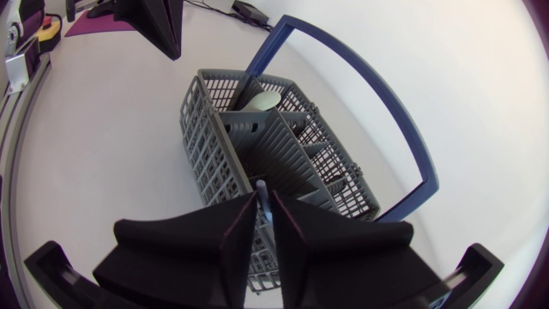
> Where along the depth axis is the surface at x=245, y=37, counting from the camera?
I'd estimate 65.9 cm.
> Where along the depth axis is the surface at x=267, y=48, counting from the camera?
I'd estimate 20.3 cm.
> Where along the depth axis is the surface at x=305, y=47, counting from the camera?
I'd estimate 78.1 cm.
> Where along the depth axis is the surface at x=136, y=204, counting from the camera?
I'd estimate 18.3 cm.
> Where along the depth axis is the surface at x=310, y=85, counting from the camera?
I'd estimate 62.3 cm.
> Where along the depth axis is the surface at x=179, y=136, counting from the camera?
I'd estimate 27.1 cm.
